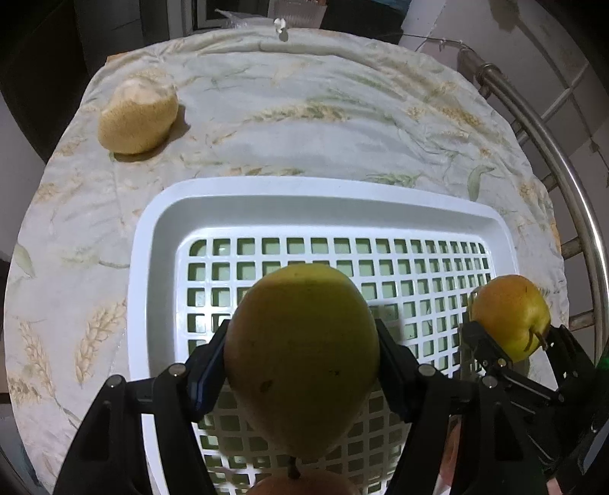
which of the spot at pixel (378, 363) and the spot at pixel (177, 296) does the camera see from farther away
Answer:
The spot at pixel (177, 296).
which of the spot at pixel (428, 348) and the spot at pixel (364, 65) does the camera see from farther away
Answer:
The spot at pixel (364, 65).
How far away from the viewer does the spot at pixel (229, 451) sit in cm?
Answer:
Approx. 10.3 cm.
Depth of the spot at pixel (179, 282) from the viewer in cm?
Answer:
Approx. 12.8 cm.
